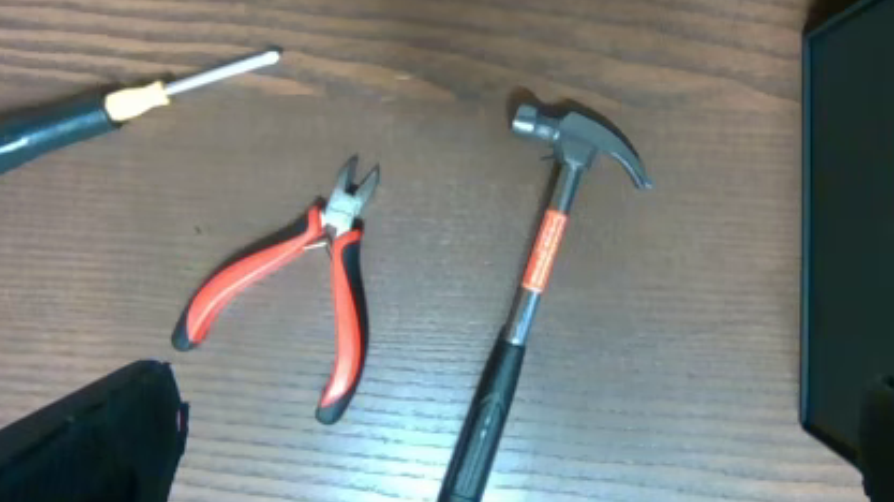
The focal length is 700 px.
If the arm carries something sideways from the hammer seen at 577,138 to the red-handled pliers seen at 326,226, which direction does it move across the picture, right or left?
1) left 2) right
1
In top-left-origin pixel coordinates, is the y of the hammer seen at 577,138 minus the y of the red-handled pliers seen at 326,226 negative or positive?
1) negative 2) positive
1
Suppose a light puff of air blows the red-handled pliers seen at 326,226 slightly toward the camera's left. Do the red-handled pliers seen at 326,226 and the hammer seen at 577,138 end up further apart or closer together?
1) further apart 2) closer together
1
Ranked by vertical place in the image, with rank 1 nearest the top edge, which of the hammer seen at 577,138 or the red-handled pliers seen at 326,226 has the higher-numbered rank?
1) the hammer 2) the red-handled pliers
2
